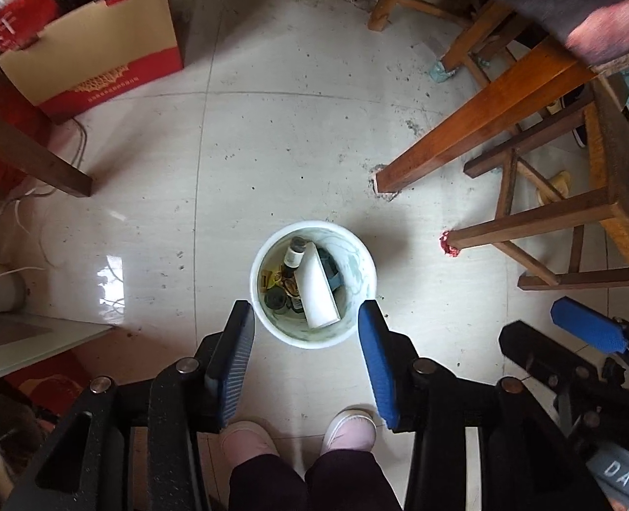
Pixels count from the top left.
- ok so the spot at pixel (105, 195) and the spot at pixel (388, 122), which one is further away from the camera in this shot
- The spot at pixel (388, 122).
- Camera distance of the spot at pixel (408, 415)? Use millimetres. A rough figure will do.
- 64 millimetres.
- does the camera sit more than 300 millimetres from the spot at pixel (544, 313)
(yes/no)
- Yes.
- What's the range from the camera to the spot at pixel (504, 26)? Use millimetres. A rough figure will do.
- 532 millimetres.
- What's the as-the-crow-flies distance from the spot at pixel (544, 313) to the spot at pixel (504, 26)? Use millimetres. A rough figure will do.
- 877 millimetres.
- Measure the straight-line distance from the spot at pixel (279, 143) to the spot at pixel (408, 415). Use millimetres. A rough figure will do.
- 617 millimetres.
